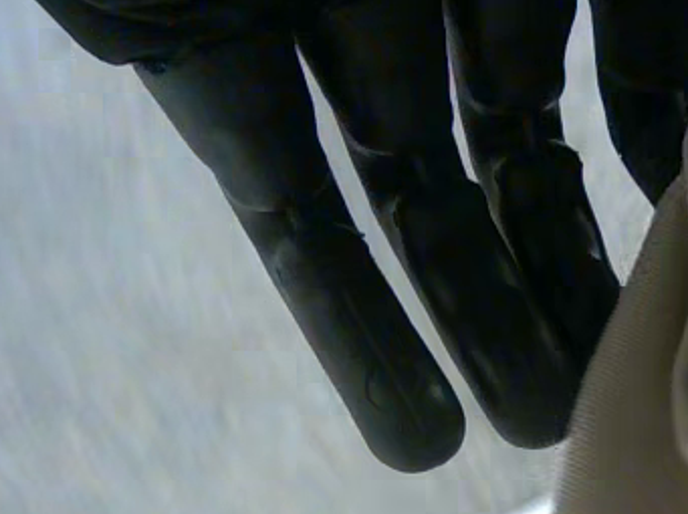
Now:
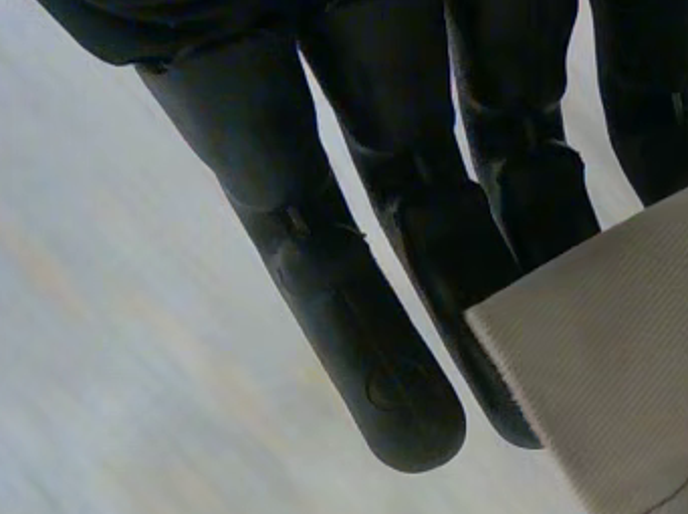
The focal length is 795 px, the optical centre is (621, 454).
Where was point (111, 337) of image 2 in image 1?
out of view
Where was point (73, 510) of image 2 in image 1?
out of view
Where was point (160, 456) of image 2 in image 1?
out of view
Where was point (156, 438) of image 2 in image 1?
out of view
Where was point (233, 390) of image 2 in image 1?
out of view
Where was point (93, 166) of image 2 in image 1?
out of view
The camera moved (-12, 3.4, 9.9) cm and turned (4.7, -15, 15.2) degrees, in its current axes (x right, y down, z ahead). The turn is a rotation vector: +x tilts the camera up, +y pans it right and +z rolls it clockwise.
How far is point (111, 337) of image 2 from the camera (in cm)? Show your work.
In image 1: out of view, so can't triangulate
Depth ≈ 54.4 cm
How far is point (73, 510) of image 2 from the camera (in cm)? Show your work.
In image 1: out of view, so can't triangulate
Depth ≈ 54.0 cm
